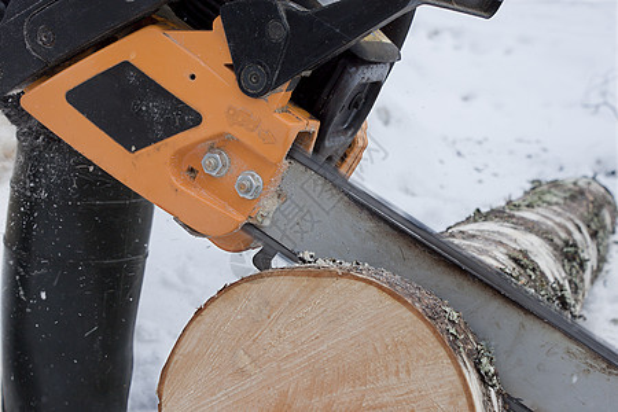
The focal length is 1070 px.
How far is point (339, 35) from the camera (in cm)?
69.1
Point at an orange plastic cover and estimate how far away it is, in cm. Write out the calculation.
Location: (187, 149)
Edge pixels: (39, 83), (283, 165)
Span in pixels = √((283 - 39)² + (165 - 83)²) = 257 px
Actual span ≈ 17.5 cm
Distance from the camera = focal length · actual span / span in pixels = 1070 · 17.5 / 257 = 72.9 cm
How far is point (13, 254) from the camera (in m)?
0.89
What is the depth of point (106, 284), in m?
0.90
